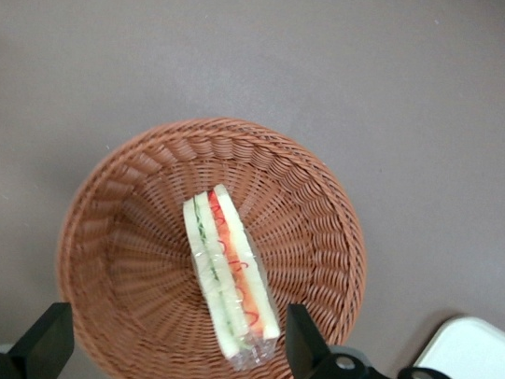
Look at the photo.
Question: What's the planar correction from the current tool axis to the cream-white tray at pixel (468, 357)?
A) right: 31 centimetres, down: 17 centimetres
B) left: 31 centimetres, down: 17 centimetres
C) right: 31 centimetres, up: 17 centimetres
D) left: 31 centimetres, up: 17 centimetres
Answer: A) right: 31 centimetres, down: 17 centimetres

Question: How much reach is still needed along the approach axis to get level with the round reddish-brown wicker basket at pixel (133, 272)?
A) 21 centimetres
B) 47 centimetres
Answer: A) 21 centimetres

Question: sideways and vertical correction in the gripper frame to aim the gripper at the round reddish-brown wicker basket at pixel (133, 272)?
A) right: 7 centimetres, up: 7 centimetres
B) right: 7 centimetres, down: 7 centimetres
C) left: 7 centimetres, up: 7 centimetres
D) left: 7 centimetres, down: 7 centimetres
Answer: D) left: 7 centimetres, down: 7 centimetres

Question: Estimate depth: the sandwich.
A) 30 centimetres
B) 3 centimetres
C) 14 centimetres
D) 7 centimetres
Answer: A) 30 centimetres

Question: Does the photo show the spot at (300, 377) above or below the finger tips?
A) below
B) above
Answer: A) below

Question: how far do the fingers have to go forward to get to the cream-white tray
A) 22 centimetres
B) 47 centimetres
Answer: A) 22 centimetres

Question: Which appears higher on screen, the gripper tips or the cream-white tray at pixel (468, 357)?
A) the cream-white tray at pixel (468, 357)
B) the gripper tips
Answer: B) the gripper tips

